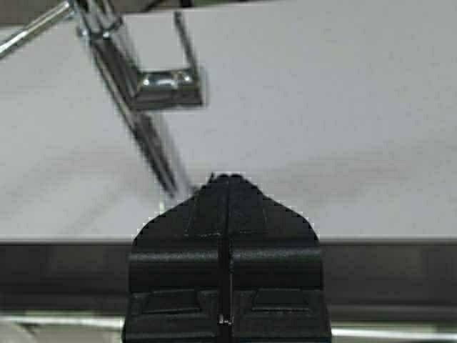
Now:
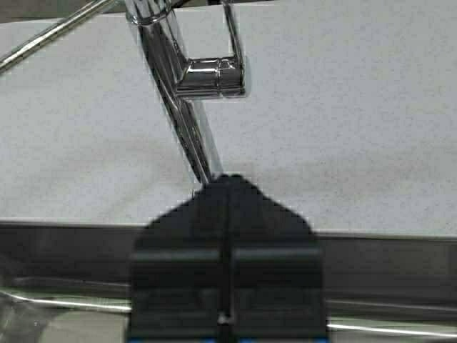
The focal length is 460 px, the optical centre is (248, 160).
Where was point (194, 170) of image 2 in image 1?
[161, 181]
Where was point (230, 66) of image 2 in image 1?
[185, 78]
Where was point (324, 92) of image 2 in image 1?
[291, 96]
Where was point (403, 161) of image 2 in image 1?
[370, 163]
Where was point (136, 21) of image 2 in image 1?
[86, 37]
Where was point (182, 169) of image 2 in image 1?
[148, 181]
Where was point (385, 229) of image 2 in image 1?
[353, 234]
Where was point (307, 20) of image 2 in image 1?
[273, 23]
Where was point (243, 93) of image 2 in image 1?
[201, 104]
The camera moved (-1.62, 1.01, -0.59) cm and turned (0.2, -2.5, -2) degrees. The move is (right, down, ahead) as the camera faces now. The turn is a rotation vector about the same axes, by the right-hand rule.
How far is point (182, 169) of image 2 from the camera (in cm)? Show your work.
Match in image 1: (148, 181)
Lens distortion: small
Corrected for the turn = (148, 181) rotated by (-0.2, 2.5, 2) degrees = (168, 179)
Disparity in x = 168 − 182 = -14 px
Pixels from centre = 168 − 248 = -80 px
Depth = (focal length × move right − pixels from centre × move ahead) ÷ disparity = (460 × (-1.62) − (-80) × (-0.59)) ÷ (-14) = (-745.2 − 47.2) ÷ (-14) = -792.4 ÷ (-14) = 56.6 cm
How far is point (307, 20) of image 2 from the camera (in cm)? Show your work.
Match in image 1: (273, 23)
Lens distortion: small
Corrected for the turn = (273, 23) rotated by (-0.2, 2.5, 2) degrees = (298, 26)
Disparity in x = 298 − 307 = -9 px, too small to triangulate
Depth by eye ≈ 73.5 cm
